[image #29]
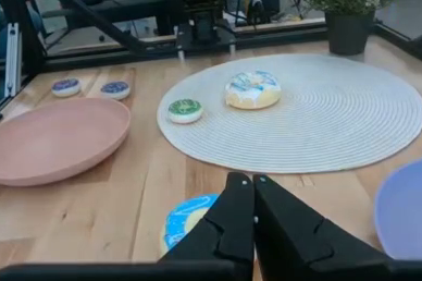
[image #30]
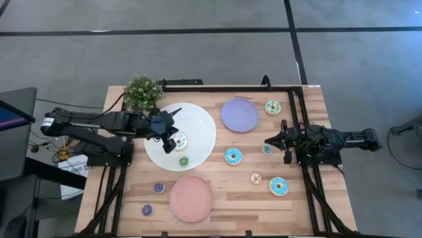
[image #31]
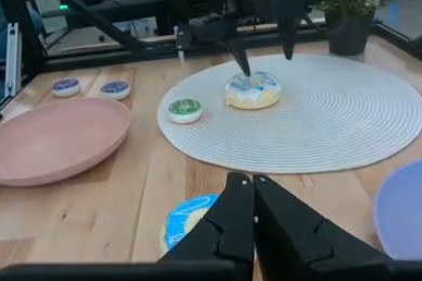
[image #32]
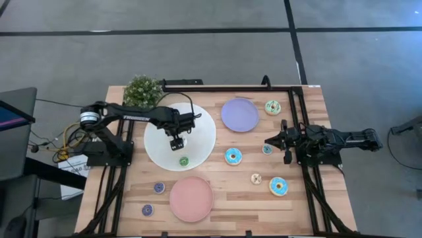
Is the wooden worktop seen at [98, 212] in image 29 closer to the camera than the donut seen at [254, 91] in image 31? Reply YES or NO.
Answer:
YES
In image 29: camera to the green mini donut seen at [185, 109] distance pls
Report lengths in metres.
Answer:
0.498
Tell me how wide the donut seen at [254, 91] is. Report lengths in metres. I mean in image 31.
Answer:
0.079
